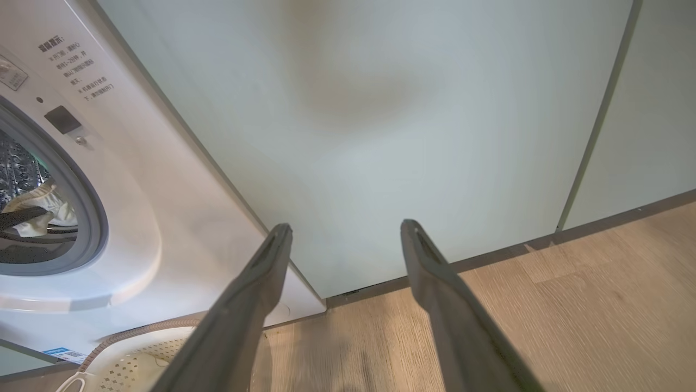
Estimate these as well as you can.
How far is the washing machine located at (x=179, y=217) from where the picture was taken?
The picture puts the washing machine located at (x=179, y=217) at a depth of 0.309 m.
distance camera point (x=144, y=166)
From the lens, point (x=144, y=166) is about 0.260 m away.
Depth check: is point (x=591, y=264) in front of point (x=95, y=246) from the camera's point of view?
no
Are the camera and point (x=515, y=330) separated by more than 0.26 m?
yes
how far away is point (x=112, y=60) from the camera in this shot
The distance between the lens and point (x=112, y=60) is 0.196 m.
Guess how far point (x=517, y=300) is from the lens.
Seen from the camera, point (x=517, y=300) lies at a depth of 0.474 m.
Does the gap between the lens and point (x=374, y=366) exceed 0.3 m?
yes
